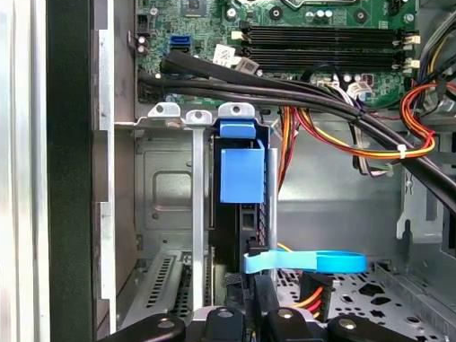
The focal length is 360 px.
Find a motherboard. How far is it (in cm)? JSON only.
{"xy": [311, 4], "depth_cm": 30.7}
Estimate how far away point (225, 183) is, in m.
0.170
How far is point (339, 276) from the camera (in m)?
0.316
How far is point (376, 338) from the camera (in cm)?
9.7
